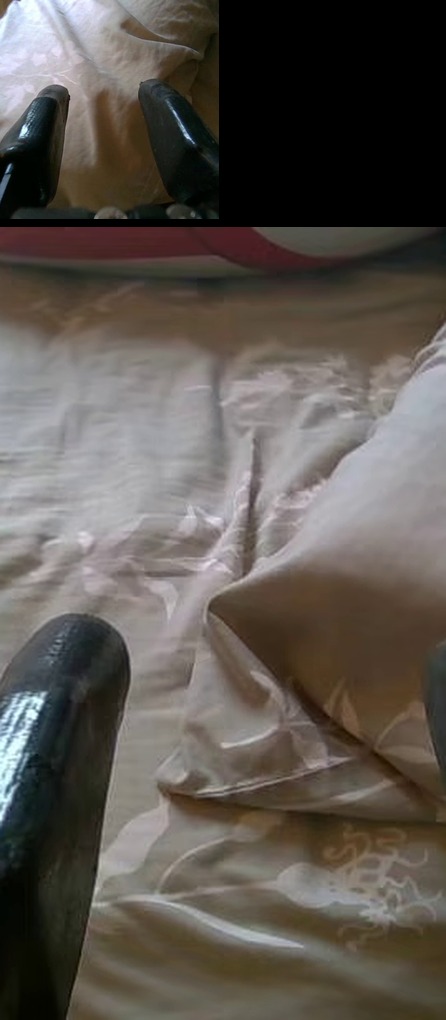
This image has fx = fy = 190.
> What is the depth value of the pillow cloth at 95,91? Give it in millimetres. No need to be exact.
166 mm
> Of the surface at 108,110 and the surface at 15,110, is the latter farther from the camera?
Yes
> Please give distance of the pillow cloth at 95,91 from the surface at 137,40. Give it in millimetres. No need to be exact.
79 mm
> If I drew a straight line from the surface at 15,110 to the surface at 120,116, how long would it be? Give it in millimetres. No need to be exact.
119 mm
> In terms of depth, which comes first from the camera: the surface at 157,114 or the surface at 119,162?
The surface at 157,114
